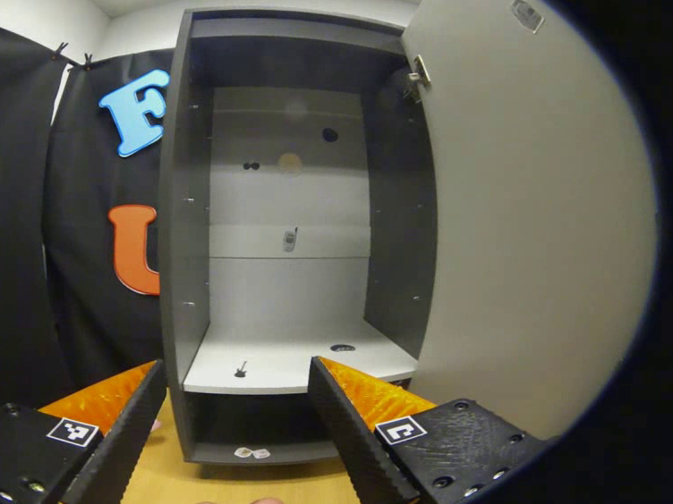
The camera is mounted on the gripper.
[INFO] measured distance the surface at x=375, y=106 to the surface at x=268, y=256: 41.4 centimetres
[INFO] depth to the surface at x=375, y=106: 51.3 centimetres
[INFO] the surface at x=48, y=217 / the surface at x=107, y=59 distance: 71.3 centimetres
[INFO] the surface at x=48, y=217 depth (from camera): 51.3 centimetres
